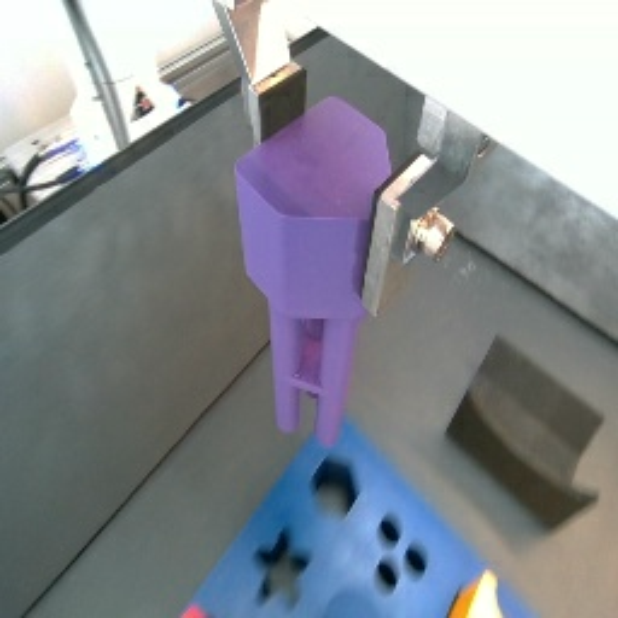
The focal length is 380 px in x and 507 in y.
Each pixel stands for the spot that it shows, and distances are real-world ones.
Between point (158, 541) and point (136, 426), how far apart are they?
0.088 m

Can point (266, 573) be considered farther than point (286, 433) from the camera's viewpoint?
No

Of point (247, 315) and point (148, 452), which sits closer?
point (148, 452)

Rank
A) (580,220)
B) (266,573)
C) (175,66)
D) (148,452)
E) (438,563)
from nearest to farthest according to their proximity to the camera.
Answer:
(438,563), (266,573), (148,452), (580,220), (175,66)

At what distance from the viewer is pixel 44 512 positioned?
343mm

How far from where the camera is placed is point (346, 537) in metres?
0.324

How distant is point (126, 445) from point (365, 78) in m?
0.482

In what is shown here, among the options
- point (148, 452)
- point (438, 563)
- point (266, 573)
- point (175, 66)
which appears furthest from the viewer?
point (175, 66)

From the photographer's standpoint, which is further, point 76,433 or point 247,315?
point 247,315

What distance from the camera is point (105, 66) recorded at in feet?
1.524

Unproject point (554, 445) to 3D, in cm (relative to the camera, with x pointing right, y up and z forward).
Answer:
(27.4, -10.9, 40.7)

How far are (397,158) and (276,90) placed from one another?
0.500 m

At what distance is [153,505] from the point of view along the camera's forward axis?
1.260 ft

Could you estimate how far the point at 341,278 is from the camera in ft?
0.485

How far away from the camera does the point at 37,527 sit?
13.37 inches

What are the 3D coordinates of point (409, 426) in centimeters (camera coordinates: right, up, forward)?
(12.1, -9.7, 42.6)

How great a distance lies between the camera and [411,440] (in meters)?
0.418

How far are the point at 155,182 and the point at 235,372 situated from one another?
0.181m

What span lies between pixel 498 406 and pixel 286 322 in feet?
1.135

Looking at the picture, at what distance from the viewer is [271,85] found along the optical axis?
0.137 metres

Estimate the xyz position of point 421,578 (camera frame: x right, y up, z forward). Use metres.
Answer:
(0.099, -0.165, 0.309)

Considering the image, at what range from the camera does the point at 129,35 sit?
48.7cm

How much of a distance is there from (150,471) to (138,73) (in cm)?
39.5
